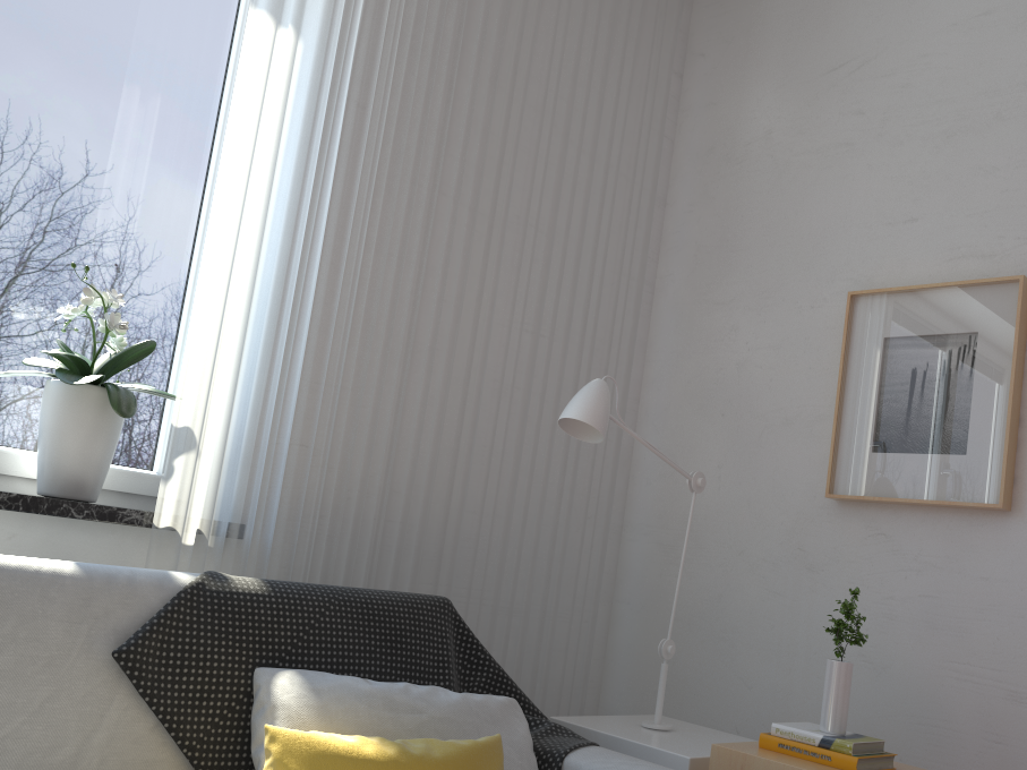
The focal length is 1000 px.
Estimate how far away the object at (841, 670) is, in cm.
197.0
